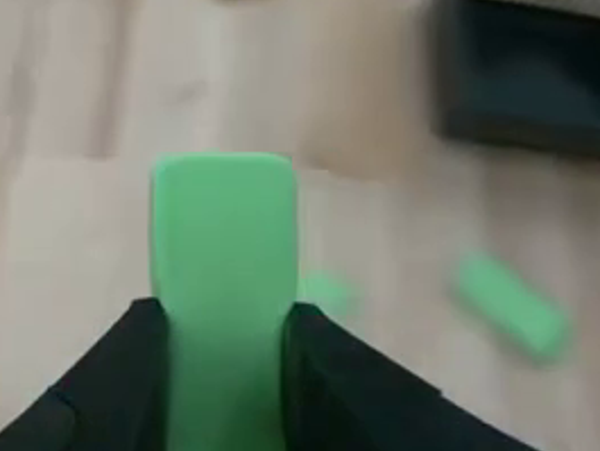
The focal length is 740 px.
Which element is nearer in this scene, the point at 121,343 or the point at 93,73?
the point at 121,343

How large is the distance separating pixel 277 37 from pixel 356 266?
0.406ft

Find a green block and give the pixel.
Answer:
(220,334)

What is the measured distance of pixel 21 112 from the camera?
318 millimetres

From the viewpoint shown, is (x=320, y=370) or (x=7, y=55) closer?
(x=320, y=370)

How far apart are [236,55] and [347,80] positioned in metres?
0.058

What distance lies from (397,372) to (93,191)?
25.6 centimetres

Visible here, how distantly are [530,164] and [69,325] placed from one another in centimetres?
24.6

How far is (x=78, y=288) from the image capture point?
0.301m

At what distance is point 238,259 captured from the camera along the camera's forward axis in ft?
0.348

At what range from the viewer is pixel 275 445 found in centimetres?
10.5

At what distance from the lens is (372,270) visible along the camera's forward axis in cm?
35.0

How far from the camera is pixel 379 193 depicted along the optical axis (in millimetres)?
365

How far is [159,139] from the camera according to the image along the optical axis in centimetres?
33.7

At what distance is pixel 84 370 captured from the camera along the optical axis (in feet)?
0.259

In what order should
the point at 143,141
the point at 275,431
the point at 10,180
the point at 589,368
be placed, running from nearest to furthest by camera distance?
the point at 275,431
the point at 10,180
the point at 143,141
the point at 589,368

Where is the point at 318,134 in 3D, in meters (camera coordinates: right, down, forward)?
(0.007, -0.044, 0.366)

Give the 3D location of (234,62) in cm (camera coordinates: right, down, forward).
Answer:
(-3.3, -8.1, 36.4)
